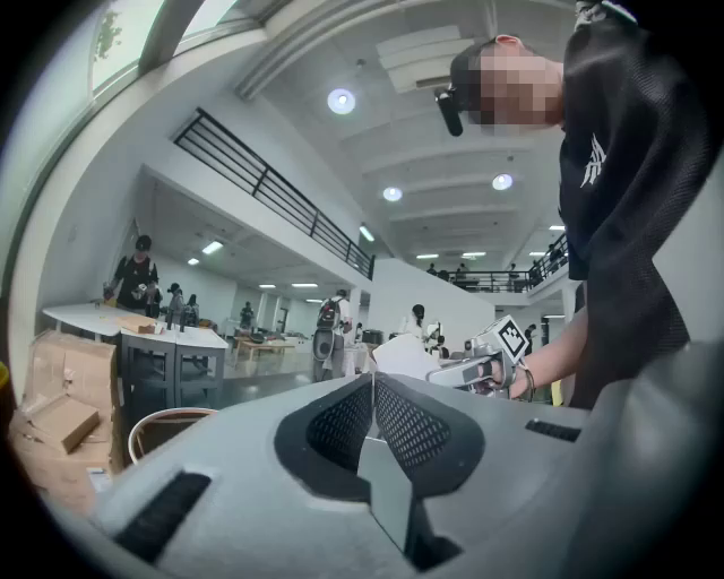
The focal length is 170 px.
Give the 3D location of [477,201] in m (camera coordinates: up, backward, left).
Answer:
(3.241, -5.284, -4.130)

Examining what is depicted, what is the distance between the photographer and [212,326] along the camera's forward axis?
4821 mm

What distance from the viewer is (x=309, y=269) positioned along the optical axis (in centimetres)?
483.0

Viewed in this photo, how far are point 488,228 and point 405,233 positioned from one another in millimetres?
3730

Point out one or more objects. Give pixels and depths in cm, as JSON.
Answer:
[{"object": "cloth", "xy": [398, 355], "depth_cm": 25.7}]

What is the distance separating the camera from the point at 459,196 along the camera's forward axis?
5.33 metres

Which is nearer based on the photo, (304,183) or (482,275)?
(304,183)

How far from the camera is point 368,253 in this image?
6621 millimetres

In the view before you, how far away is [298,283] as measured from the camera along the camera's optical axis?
18.699ft

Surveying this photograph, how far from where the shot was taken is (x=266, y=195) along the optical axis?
266.8cm

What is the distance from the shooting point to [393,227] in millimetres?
7596

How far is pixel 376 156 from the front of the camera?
176.33 inches

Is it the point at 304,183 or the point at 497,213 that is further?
the point at 497,213

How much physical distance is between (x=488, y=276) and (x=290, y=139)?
302.31 inches

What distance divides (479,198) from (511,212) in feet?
4.87

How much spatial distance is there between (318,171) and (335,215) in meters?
1.27

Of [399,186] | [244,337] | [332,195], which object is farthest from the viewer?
[399,186]

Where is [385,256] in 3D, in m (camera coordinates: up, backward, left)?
(1.551, -7.896, -0.887)
